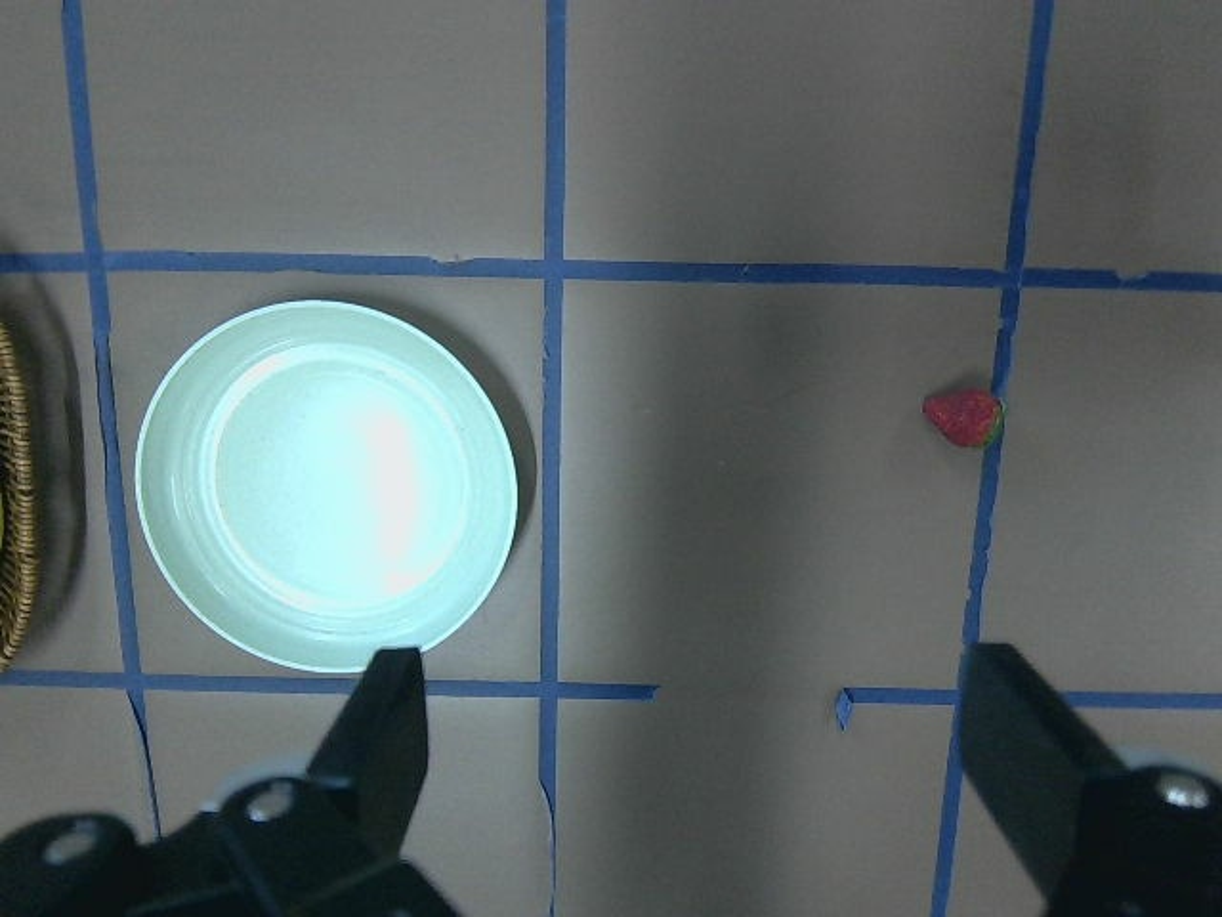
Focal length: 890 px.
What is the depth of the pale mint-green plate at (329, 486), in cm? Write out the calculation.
Physical size ≈ 19.9 cm
Edges: (148, 540), (503, 428)
Apparent size = √((503 - 148)² + (540 - 428)²) = 372 px
Distance from the camera = focal length × physical size / apparent size = 890 × 19.9 / 372 = 47.6 cm
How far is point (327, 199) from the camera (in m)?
0.456
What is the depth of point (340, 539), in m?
0.490
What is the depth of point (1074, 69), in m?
0.443
